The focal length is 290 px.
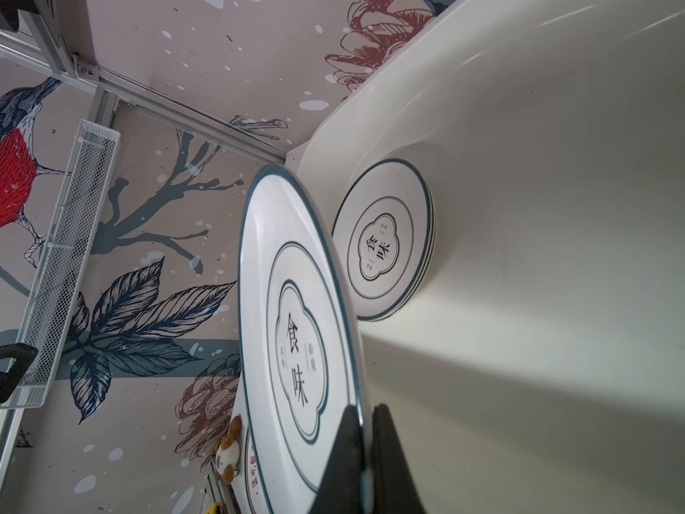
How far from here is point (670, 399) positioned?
0.465ft

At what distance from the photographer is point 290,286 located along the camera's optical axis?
16.4 centimetres

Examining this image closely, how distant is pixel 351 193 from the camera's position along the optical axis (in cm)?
38.9

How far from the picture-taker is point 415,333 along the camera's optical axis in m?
0.294

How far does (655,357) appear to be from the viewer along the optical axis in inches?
5.85

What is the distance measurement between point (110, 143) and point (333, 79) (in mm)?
422

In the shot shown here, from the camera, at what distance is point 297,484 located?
162mm

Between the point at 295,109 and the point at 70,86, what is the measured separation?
1.392 ft

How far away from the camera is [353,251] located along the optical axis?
0.380 meters

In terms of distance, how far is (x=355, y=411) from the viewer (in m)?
0.088

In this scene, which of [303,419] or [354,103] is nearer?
[303,419]

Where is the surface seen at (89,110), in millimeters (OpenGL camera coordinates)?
(-487, 268, -602)

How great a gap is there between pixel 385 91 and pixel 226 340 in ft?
2.224

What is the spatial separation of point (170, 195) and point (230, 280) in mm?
225

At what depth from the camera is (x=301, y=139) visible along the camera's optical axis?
681 millimetres

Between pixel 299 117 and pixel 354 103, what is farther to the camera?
pixel 299 117

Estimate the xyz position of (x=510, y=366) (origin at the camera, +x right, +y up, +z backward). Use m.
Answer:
(0.129, -0.079, -0.214)

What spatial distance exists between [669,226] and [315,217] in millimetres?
203

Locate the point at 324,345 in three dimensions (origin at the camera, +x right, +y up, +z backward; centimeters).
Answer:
(-0.7, -3.7, -13.3)

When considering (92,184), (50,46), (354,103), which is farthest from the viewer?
(92,184)

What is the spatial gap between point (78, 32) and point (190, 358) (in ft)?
2.000

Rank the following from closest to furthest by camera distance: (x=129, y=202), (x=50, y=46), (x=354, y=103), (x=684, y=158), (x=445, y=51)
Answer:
(x=684, y=158) → (x=445, y=51) → (x=354, y=103) → (x=50, y=46) → (x=129, y=202)

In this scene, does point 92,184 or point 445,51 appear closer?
point 445,51
